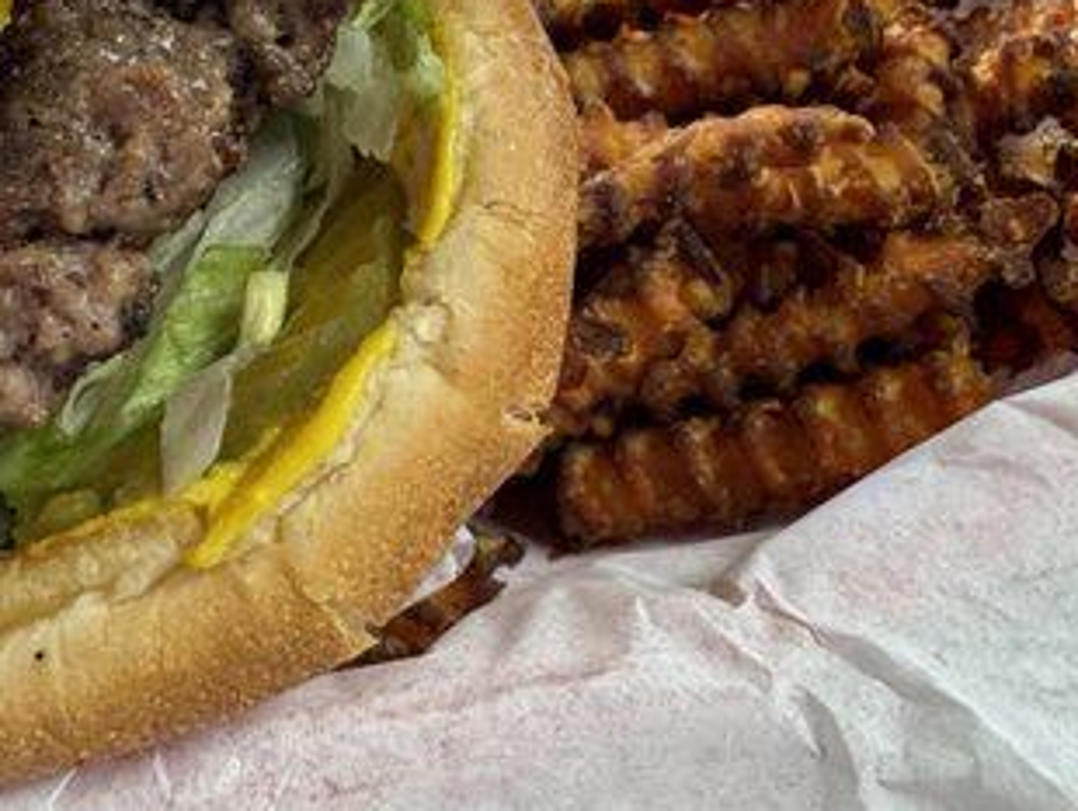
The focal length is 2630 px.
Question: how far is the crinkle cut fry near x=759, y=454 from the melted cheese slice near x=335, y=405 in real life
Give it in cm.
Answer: About 6 cm

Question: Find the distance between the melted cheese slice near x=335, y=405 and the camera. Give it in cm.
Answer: About 30 cm

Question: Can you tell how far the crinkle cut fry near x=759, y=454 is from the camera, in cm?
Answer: About 33 cm

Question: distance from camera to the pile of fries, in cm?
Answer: About 33 cm

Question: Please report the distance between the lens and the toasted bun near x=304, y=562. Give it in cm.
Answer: About 30 cm

